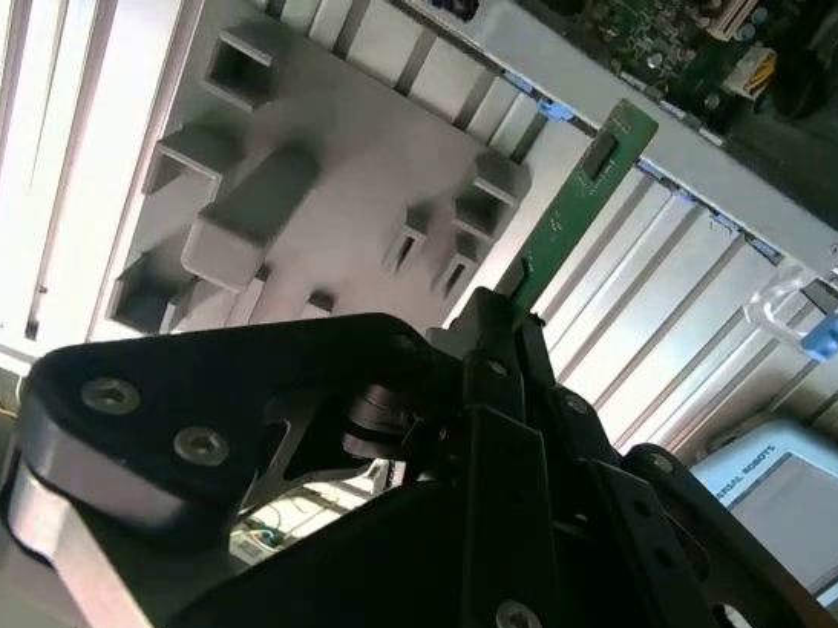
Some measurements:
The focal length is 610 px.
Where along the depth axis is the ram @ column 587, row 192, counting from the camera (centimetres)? around 15.4 cm
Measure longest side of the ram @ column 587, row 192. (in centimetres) around 5.7 cm
